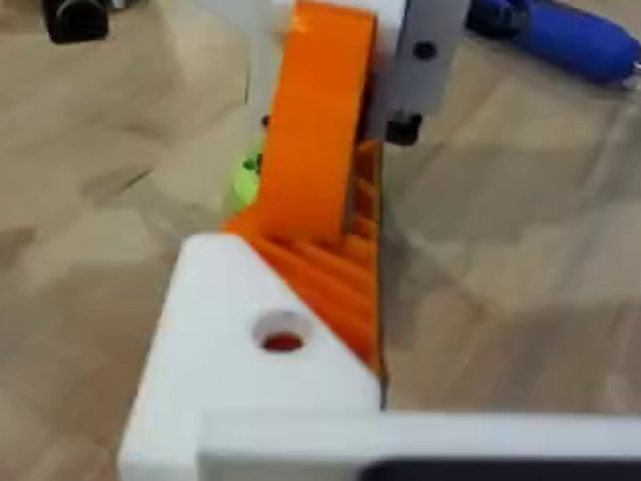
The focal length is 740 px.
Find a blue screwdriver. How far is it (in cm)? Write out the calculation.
Pixel: (571, 37)
Endpoints: (556, 64), (579, 10)
Span in pixels = sqrt((579 - 556)**2 + (64 - 10)**2) = 59 px
Real span ~ 4.5 cm
Distance from the camera = focal length * real span / span in pixels = 740 * 4.5 / 59 = 56.4 cm
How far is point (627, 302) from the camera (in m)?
0.392
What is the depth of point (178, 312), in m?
0.134
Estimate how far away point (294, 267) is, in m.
0.148
